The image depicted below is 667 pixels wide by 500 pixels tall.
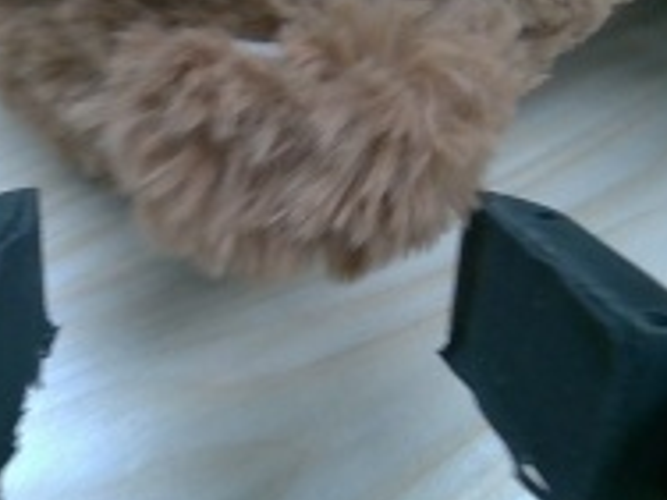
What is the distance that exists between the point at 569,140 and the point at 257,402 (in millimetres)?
111

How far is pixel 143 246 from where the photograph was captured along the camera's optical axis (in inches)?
6.67

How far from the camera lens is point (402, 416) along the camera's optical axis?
0.16 metres

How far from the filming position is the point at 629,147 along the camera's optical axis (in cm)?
21.5

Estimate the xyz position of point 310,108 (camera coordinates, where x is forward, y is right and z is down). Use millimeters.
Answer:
(86, -3, -16)

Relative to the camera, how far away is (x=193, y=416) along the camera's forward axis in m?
0.15

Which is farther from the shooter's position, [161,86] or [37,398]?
[37,398]

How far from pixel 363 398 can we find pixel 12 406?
8.8 cm

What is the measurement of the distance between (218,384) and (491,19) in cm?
8.6

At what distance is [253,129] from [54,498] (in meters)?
0.09

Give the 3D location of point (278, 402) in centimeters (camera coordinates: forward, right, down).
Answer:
(15.6, -1.2, 3.0)

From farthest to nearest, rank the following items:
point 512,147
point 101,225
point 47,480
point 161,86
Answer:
1. point 512,147
2. point 101,225
3. point 47,480
4. point 161,86

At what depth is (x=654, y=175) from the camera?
0.689ft

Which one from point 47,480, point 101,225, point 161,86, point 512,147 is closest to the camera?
point 161,86

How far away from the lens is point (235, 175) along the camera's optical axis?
0.09 metres

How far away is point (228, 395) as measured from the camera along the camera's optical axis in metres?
0.15

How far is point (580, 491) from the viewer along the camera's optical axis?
77mm

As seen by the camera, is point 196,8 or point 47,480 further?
point 47,480

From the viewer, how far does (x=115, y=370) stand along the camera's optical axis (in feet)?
0.50

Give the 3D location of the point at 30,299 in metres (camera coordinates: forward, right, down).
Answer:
(0.092, -0.038, 0.006)

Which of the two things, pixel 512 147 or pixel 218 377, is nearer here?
pixel 218 377

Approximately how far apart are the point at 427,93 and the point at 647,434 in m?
0.04
